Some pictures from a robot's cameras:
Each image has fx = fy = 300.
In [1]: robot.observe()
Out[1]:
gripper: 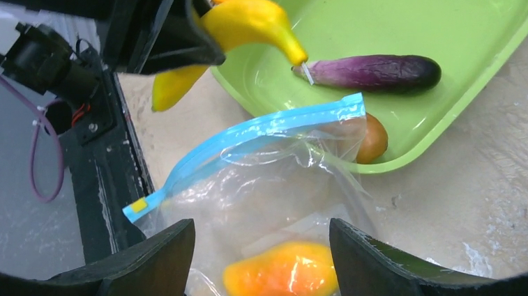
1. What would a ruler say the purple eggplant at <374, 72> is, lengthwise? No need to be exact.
Best guess, 17 cm.
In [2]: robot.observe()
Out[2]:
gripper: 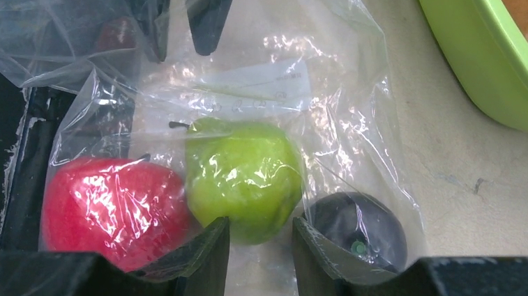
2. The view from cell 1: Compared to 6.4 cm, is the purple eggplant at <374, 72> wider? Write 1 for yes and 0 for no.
0
